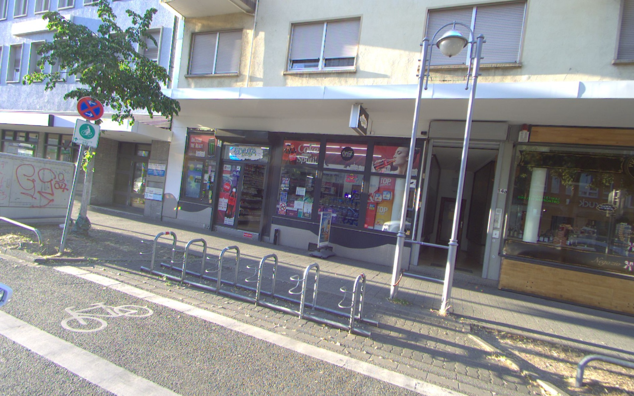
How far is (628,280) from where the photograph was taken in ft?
21.3

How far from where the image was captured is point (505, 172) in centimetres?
749

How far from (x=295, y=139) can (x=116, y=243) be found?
5.23 m

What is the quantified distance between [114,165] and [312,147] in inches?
378

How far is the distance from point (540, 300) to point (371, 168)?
4758 mm

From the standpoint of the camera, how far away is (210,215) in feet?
35.6

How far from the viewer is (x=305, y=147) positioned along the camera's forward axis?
31.1 feet

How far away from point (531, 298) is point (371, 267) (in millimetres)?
3495

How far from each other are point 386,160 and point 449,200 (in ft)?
20.1

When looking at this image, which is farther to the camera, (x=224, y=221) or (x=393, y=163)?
(x=224, y=221)

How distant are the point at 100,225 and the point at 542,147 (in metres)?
11.6

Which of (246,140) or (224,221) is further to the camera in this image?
(224,221)

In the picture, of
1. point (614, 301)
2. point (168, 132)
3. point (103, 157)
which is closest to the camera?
point (614, 301)

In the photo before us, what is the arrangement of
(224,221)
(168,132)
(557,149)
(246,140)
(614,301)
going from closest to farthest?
(614,301) → (557,149) → (246,140) → (224,221) → (168,132)

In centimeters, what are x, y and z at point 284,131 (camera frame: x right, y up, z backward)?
(-103, 218, -980)

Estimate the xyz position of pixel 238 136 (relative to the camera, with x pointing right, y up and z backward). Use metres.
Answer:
(-2.45, 2.09, -10.00)

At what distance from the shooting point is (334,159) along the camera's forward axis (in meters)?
9.15

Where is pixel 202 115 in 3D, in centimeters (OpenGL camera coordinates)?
(-384, 291, -1080)

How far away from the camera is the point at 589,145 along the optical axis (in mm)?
6847

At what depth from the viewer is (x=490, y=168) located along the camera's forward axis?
9942 millimetres

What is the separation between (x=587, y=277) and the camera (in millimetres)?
6792

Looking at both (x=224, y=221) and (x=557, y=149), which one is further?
(x=224, y=221)

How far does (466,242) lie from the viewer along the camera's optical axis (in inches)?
505
